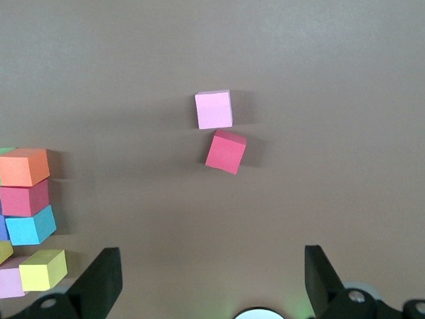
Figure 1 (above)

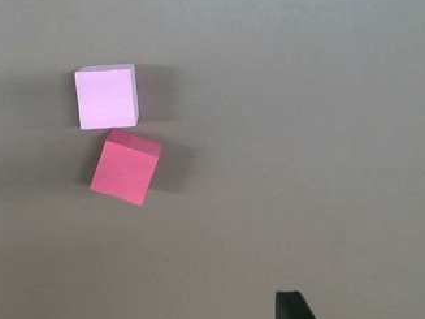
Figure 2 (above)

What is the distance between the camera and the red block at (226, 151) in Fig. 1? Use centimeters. 56.9 centimeters
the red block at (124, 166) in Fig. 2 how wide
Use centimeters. 6.1 centimeters
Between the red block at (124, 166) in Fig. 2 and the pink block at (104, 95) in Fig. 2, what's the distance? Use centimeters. 8.0 centimeters
